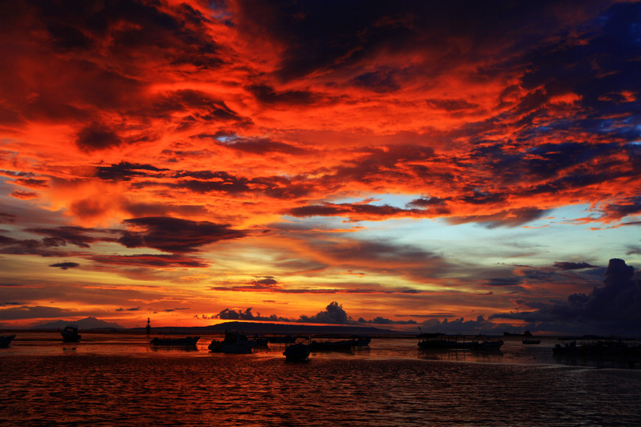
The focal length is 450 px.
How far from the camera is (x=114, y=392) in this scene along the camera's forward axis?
44938mm

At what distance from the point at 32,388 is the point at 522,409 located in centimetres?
4700

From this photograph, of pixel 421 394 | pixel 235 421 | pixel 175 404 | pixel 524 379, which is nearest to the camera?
pixel 235 421

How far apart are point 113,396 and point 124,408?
263 inches

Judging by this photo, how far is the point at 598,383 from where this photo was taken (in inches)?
2253

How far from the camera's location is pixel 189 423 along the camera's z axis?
105 ft

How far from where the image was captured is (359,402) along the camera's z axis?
40.5 m

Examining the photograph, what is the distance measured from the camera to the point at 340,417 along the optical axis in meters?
33.9

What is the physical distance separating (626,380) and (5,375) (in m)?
80.8

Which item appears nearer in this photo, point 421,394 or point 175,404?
point 175,404

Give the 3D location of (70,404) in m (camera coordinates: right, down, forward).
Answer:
(-20.87, 16.01, 37.62)

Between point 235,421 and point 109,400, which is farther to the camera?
point 109,400

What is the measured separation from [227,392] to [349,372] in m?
25.6

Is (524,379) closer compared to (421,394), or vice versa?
(421,394)

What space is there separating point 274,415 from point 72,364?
175ft

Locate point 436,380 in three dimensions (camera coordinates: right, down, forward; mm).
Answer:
(15221, 21910, 59156)

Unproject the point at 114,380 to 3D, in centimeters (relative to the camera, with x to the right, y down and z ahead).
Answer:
(-2457, 1995, 5359)

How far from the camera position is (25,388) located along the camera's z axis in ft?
151

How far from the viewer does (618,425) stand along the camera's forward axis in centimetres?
3284

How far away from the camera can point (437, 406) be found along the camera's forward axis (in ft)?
128

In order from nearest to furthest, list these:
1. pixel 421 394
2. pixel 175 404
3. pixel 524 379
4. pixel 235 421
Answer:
pixel 235 421 < pixel 175 404 < pixel 421 394 < pixel 524 379

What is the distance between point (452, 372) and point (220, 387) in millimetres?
37663

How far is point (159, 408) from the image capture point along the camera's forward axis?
3725 centimetres
